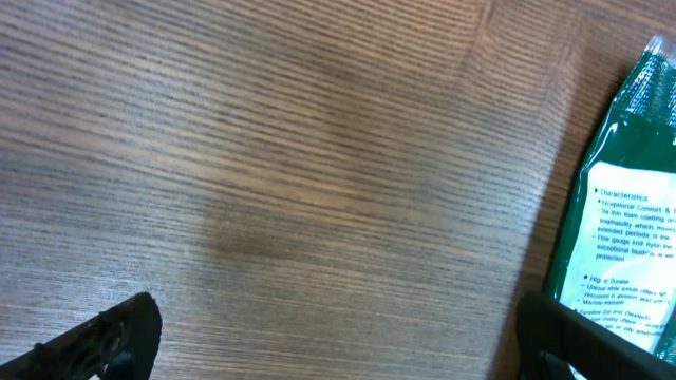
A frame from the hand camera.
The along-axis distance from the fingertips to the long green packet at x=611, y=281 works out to 1.6 inches.
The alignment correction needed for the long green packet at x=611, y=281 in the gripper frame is 4.5 inches right and 0.9 inches down.
